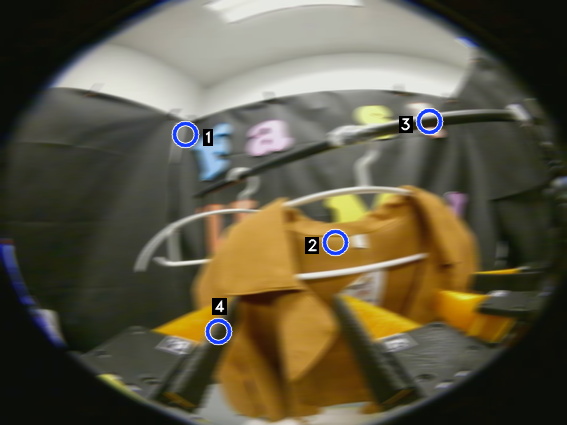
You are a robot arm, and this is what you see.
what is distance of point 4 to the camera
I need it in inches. 3.4 inches
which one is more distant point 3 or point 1 point 1
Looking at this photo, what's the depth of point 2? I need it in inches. 7.1 inches
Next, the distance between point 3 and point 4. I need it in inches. 10.4 inches
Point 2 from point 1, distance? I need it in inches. 47.3 inches
